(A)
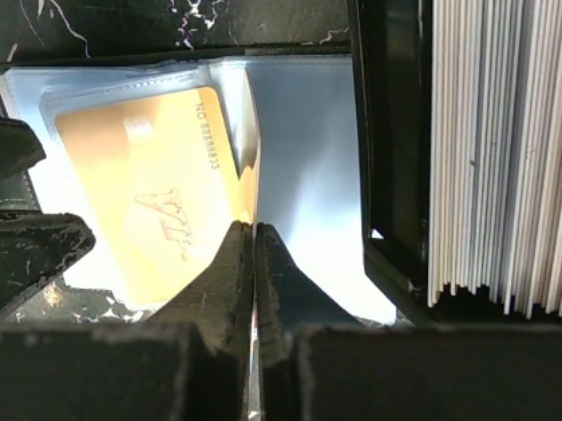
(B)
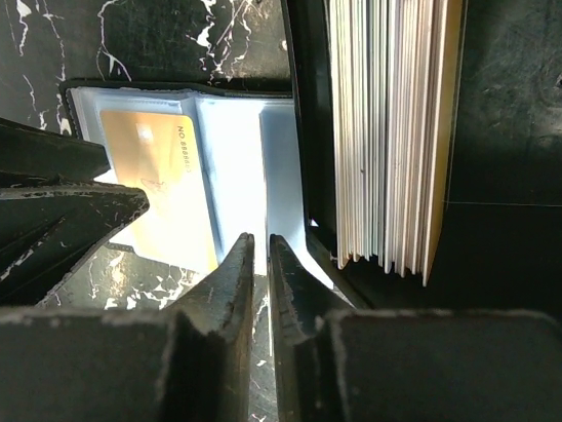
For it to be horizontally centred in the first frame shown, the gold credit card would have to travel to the right.
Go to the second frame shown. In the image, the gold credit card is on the left.
